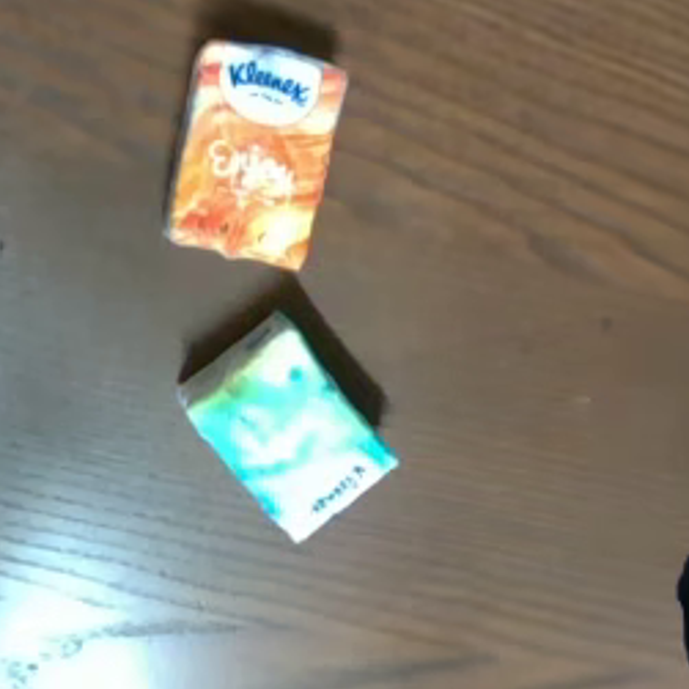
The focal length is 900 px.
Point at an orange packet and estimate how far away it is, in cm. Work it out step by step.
Location: (270, 94)
Edges: (236, 255), (276, 48)
Size in pixels = sqrt((276 - 236)^2 + (255 - 48)^2) = 211 px
True size ≈ 7.4 cm
Distance from the camera = focal length * true size / size in pixels = 900 * 7.4 / 211 = 31.6 cm
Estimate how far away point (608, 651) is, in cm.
42.0
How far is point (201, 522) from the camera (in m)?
0.368
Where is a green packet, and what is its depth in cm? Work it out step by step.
Location: (295, 440)
Edges: (225, 351), (344, 506)
Size in pixels = sqrt((344 - 225)^2 + (506 - 351)^2) = 195 px
True size ≈ 7.6 cm
Distance from the camera = focal length * true size / size in pixels = 900 * 7.6 / 195 = 35.1 cm
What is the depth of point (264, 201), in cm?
31.7
